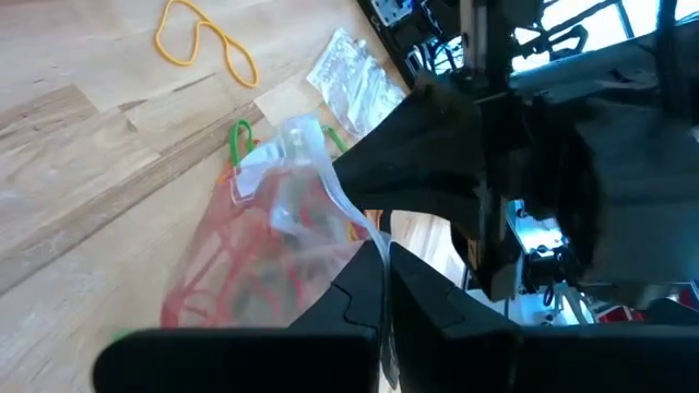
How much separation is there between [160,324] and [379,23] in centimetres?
59.6

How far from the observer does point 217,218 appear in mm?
275

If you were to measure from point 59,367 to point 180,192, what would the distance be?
127mm

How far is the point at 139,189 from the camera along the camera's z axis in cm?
24.5

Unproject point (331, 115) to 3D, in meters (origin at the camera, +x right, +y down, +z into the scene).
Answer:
(-0.026, -0.107, 0.448)

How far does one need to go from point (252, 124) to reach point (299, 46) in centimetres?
16.2

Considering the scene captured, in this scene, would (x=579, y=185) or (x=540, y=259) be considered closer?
(x=579, y=185)

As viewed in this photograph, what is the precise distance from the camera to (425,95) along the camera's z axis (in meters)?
0.164

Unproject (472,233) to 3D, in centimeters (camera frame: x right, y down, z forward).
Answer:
(5.7, 1.6, 16.8)

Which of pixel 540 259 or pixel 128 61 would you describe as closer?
pixel 128 61

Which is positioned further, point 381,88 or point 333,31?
point 381,88

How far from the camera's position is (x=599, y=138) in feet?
0.419

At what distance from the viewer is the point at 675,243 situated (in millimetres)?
110

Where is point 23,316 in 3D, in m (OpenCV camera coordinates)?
(-0.170, 0.060, 0.182)

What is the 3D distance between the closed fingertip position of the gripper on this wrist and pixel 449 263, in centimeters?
49.3

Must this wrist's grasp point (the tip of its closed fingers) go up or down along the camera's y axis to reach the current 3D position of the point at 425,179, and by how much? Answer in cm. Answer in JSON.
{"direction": "up", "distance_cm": 2.8}

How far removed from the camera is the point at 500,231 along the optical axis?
0.583ft

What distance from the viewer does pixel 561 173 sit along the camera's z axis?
5.81 inches

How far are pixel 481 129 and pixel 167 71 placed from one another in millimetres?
265

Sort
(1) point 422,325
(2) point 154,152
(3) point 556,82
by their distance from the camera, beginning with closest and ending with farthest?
(1) point 422,325 → (3) point 556,82 → (2) point 154,152

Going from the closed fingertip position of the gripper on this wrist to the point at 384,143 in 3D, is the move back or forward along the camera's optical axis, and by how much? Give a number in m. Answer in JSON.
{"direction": "forward", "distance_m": 0.052}

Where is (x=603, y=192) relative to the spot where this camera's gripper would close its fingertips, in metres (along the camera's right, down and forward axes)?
(0.070, -0.021, 0.002)

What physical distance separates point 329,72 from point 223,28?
156mm

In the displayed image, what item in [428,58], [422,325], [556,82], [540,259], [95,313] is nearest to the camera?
[422,325]

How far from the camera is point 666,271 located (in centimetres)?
11.5

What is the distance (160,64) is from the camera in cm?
28.7
